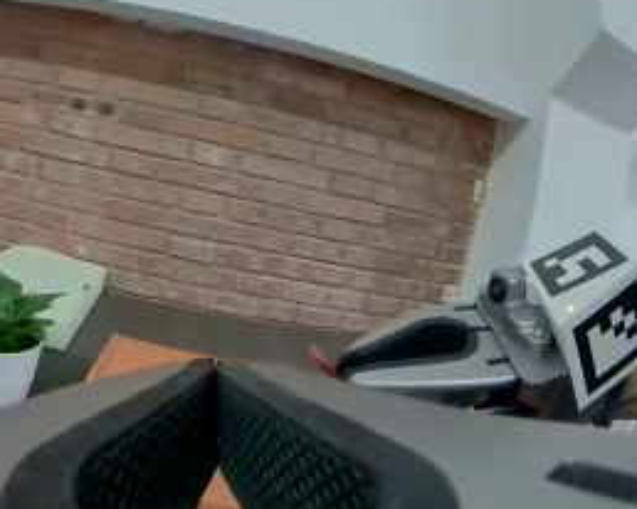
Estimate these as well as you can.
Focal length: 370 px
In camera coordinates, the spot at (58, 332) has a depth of 21 inches.
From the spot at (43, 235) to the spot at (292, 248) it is 25 inches.
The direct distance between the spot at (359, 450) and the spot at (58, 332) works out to 26 inches.
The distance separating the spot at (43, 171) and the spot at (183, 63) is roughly 18 inches.
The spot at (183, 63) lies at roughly 31 inches from the camera.
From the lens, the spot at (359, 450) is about 3 inches away.
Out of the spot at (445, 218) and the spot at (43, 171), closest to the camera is the spot at (43, 171).
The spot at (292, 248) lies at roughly 38 inches from the camera.
